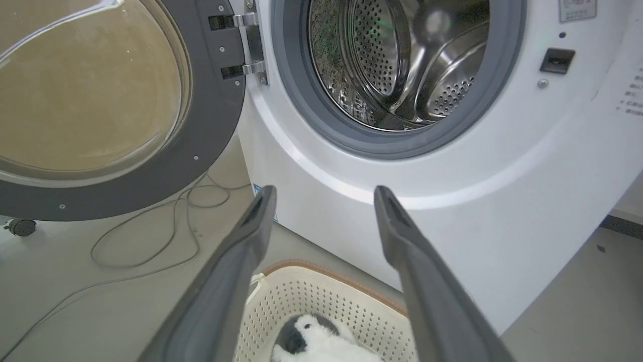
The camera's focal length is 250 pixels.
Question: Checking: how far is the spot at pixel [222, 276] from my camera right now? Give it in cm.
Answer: That's 6.9 cm.

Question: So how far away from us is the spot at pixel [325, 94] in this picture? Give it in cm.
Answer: Depth: 48.3 cm.

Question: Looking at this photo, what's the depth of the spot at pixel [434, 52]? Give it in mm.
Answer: The spot at pixel [434, 52] sits about 594 mm away.

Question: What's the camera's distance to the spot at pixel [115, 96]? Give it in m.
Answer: Close to 0.341 m.

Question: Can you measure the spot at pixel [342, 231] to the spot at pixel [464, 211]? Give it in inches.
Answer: My estimate is 9.7 in.

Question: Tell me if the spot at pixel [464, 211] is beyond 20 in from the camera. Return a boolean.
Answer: false

